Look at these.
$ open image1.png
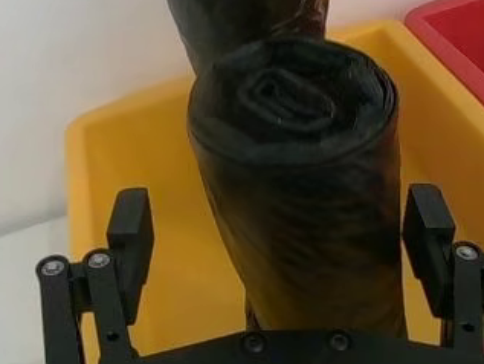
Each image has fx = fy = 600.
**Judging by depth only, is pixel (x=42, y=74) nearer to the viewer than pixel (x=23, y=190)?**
Yes.

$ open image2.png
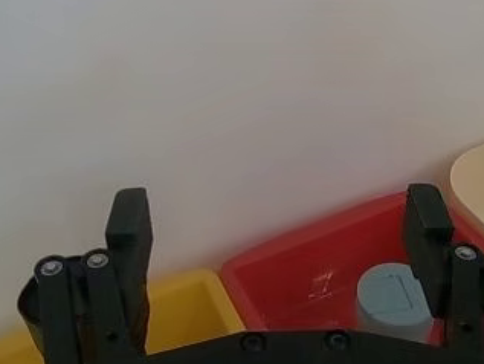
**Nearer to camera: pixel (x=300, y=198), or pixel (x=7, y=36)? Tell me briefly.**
Closer: pixel (x=7, y=36)

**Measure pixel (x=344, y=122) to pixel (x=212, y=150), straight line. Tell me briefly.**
~0.103 meters

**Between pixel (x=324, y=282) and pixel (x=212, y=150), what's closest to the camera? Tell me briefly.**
Pixel (x=212, y=150), I think.

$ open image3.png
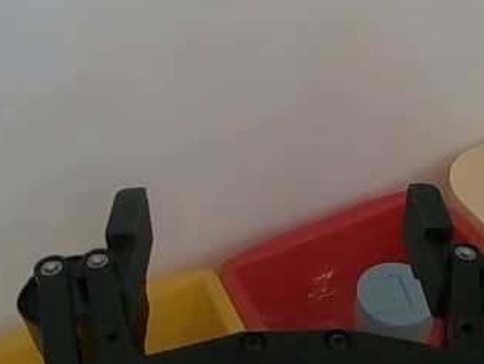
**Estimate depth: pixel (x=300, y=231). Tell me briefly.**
0.473 meters.

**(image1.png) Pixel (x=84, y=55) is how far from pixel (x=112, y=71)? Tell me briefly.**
approx 0.018 meters

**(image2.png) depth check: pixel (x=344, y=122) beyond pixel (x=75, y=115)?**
Yes.

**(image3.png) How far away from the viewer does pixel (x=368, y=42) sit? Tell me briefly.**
0.404 meters, roughly.

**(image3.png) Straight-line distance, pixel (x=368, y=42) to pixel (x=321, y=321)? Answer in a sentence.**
I get 0.218 meters.

